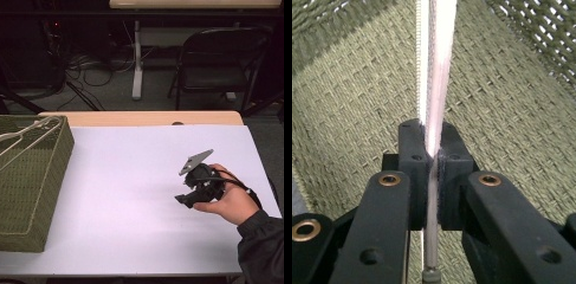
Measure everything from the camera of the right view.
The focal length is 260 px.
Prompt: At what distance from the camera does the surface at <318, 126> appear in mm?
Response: The camera is 284 millimetres from the surface at <318, 126>.

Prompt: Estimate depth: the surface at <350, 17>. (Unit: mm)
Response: That's 307 millimetres.

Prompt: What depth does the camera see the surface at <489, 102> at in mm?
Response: Looks like 270 millimetres.

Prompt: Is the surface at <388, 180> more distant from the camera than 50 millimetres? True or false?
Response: true

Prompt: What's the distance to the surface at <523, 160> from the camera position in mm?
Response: It's about 256 millimetres away.

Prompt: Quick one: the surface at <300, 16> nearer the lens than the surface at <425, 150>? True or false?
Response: false

